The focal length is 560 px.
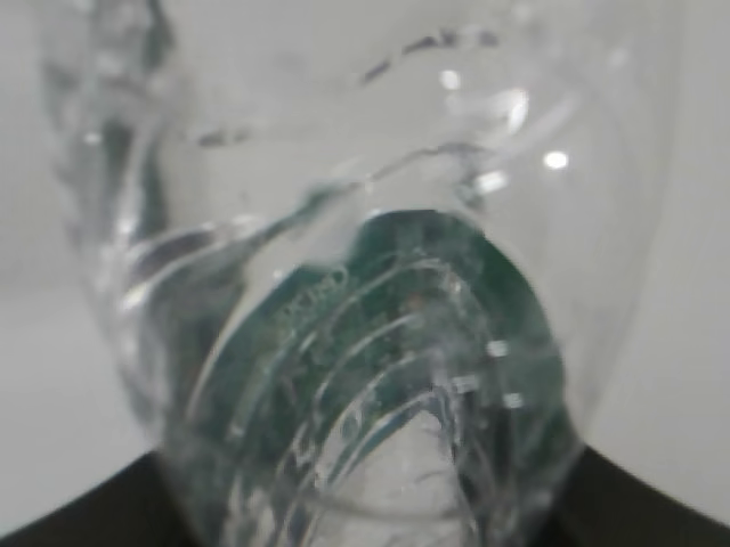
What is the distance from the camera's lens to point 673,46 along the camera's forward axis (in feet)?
0.983

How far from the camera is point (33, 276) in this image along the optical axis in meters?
0.209

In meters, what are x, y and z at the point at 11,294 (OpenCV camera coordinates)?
(-0.128, 0.015, 0.204)

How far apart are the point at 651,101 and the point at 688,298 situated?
0.105 meters

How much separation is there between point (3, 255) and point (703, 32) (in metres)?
0.341

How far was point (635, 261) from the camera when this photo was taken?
0.294 meters

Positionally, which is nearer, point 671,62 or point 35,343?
point 35,343

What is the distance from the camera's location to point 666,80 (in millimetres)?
299

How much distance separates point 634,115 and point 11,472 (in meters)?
0.337

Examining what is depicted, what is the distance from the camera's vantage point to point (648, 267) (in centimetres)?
29.2

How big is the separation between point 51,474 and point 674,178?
1.071 ft

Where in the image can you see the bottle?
[365, 343]

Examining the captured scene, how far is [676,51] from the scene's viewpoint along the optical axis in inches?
11.77

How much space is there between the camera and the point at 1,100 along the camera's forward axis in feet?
0.593

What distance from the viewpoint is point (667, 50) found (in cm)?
30.0

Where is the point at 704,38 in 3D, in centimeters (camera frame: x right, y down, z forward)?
(17.7, -11.3, 29.7)
